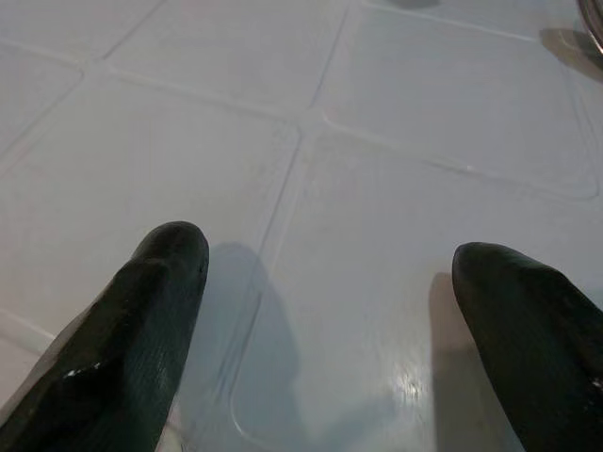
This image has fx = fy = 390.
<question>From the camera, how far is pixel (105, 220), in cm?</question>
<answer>11.9</answer>
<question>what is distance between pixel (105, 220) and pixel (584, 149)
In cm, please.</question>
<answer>17.1</answer>
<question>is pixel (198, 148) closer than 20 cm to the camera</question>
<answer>yep</answer>
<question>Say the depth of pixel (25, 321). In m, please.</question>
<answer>0.099</answer>
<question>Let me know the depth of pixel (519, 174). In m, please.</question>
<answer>0.133</answer>
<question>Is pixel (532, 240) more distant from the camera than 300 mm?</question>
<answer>nope</answer>
